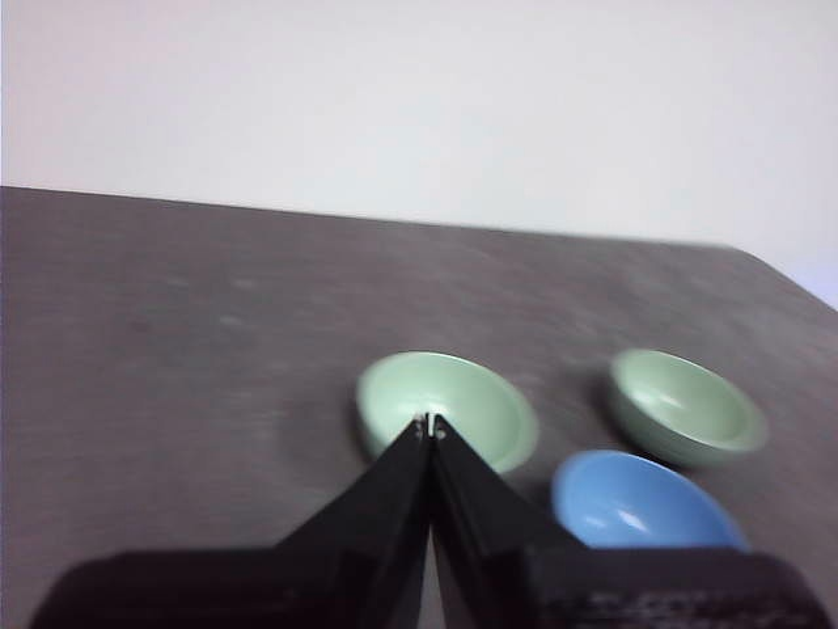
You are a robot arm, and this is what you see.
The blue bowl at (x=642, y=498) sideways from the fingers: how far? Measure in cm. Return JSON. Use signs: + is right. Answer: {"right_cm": 17.1}
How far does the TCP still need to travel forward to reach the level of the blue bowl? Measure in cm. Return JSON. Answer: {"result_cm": 28.2}
